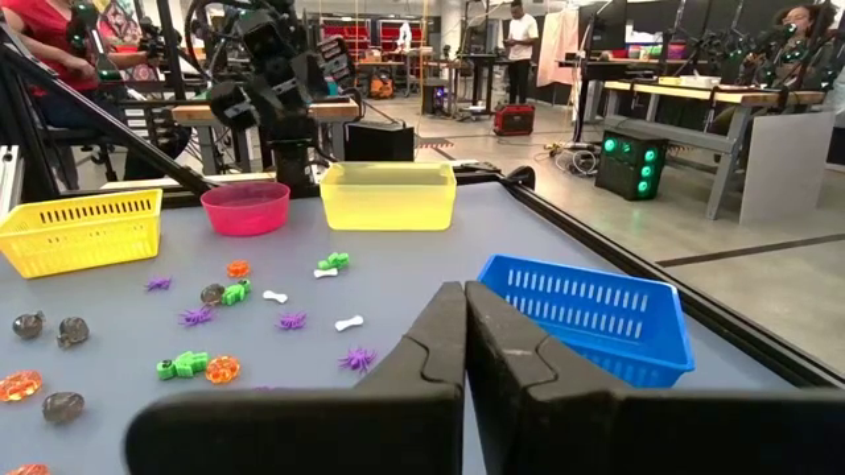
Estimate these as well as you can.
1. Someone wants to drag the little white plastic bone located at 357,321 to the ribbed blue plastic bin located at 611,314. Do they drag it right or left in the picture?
right
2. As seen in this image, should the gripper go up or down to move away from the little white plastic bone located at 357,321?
up
